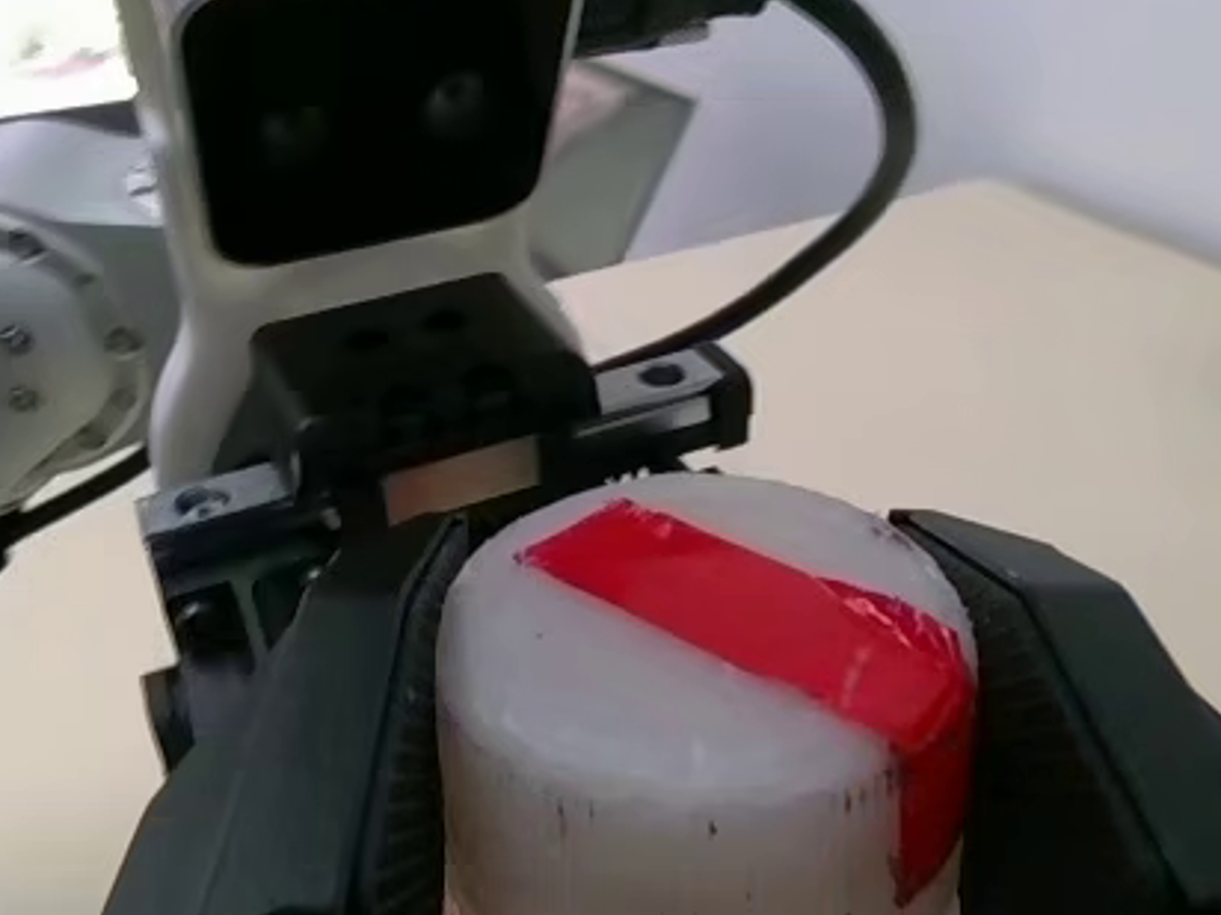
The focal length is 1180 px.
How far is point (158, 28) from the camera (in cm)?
11.1
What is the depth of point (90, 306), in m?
0.20
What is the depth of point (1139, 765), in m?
0.07
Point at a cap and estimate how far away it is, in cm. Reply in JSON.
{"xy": [706, 735], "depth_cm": 7.3}
